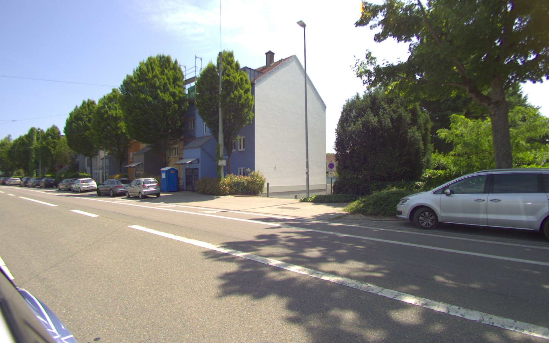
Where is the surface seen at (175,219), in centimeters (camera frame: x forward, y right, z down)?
(978, -323, 165)

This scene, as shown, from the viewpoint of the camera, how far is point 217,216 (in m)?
11.2

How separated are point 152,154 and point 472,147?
89.0 ft

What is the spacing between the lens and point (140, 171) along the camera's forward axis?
33.2 meters

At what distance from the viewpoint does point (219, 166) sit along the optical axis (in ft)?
70.6

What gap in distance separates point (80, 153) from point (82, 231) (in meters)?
42.4

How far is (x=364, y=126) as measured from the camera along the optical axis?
15.3 meters

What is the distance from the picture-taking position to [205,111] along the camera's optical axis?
72.0 ft

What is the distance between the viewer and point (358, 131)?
48.9ft

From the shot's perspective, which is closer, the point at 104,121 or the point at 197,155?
the point at 197,155

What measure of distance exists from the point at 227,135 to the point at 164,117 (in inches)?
391

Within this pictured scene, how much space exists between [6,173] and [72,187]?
63000mm

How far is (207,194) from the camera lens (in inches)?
875

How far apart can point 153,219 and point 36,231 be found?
120 inches

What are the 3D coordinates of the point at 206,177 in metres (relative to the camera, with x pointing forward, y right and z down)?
(22.68, -5.11, 0.54)

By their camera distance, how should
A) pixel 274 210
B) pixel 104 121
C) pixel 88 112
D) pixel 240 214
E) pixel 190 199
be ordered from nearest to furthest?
1. pixel 240 214
2. pixel 274 210
3. pixel 190 199
4. pixel 104 121
5. pixel 88 112

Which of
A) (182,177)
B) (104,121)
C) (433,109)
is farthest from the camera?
(104,121)

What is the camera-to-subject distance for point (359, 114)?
16065 millimetres

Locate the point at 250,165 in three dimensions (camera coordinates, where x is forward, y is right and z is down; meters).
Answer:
(24.64, -1.72, -0.38)

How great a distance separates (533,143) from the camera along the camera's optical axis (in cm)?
1151

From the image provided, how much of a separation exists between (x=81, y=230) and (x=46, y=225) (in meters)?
1.83

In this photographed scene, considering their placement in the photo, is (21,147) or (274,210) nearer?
(274,210)

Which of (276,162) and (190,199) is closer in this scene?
(190,199)
